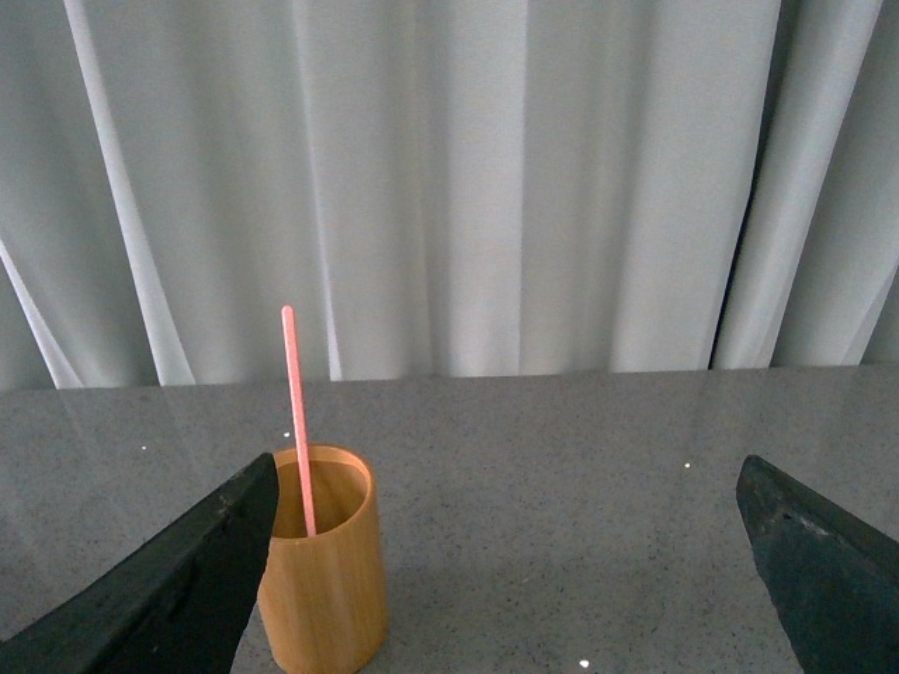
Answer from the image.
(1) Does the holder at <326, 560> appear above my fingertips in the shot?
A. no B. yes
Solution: A
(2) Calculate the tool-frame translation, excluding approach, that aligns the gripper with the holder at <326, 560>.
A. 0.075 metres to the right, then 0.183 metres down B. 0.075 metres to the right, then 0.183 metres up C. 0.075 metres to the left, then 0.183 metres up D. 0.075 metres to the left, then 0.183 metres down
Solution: D
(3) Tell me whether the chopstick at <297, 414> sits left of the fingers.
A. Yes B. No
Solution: A
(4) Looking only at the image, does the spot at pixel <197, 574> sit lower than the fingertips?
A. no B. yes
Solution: B
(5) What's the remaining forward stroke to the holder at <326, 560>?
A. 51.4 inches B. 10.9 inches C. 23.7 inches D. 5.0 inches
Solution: D
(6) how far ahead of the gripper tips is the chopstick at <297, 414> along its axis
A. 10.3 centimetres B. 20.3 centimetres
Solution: B
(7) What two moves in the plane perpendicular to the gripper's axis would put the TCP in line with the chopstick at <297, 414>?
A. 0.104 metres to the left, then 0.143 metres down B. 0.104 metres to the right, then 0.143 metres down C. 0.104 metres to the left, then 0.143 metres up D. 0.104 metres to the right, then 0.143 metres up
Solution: A
